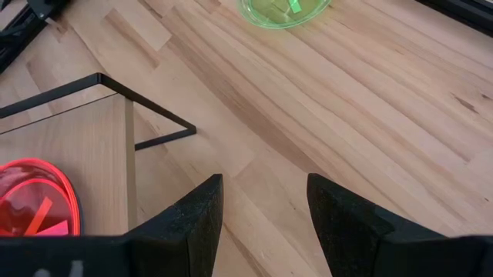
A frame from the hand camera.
For someone being photographed and looking back at this camera, is the red plate located at (x=38, y=199) on their right or left? Right
Would the part of the red plate located at (x=38, y=199) be in the half of this photo touching the neighbouring image if the neighbour went on the left? Yes
